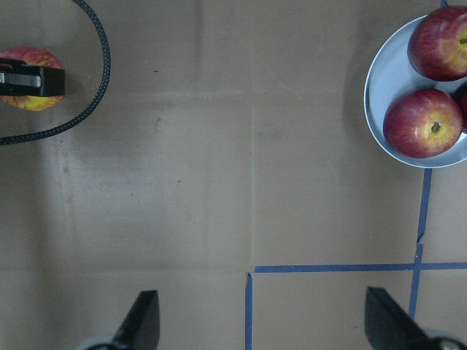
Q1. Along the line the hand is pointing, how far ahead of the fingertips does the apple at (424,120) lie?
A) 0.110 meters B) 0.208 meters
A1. B) 0.208 meters

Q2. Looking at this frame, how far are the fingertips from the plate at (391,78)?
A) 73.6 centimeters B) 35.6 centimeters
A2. B) 35.6 centimeters

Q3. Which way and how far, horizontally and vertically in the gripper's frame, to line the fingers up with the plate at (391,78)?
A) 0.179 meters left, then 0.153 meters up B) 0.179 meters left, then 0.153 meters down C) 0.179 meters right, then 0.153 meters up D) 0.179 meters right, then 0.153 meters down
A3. C) 0.179 meters right, then 0.153 meters up

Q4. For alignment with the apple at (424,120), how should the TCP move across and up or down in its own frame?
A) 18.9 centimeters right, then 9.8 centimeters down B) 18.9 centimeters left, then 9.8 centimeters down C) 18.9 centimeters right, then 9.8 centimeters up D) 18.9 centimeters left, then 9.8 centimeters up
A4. C) 18.9 centimeters right, then 9.8 centimeters up

